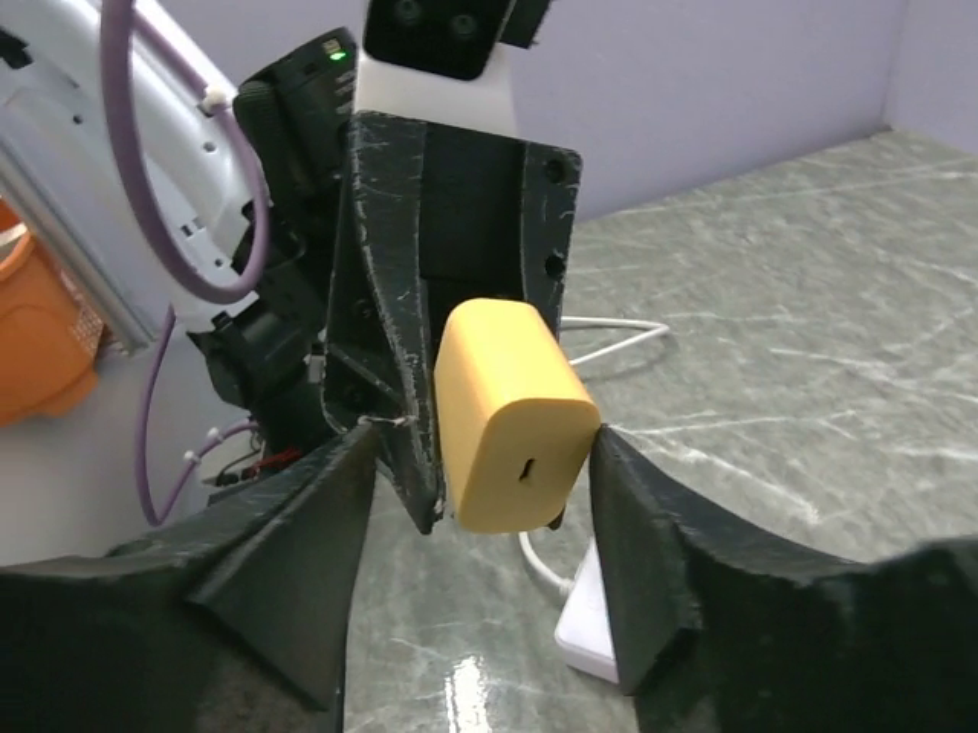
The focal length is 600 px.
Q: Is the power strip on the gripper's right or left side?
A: right
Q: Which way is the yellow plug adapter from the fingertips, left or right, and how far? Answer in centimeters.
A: right by 0.9 cm
